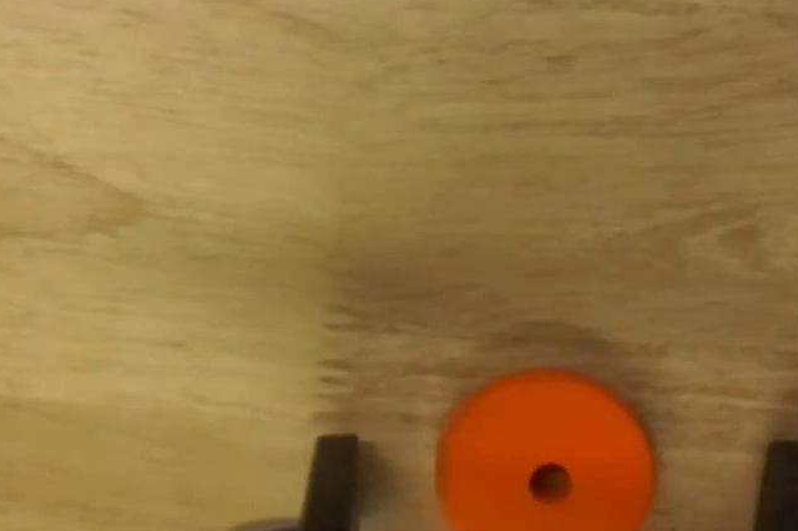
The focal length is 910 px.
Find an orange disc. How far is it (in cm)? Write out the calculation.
Pixel: (543, 461)
Opposite edges: (437, 474), (653, 474)
Apparent size = 653 - 437 = 216 px
Physical size ≈ 3.7 cm
Distance from the camera = focal length · physical size / apparent size = 910 · 3.7 / 216 = 15.6 cm
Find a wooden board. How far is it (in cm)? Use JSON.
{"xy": [94, 203], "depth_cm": 16.1}
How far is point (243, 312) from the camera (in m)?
0.16
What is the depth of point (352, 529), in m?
0.14
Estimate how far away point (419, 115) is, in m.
0.15
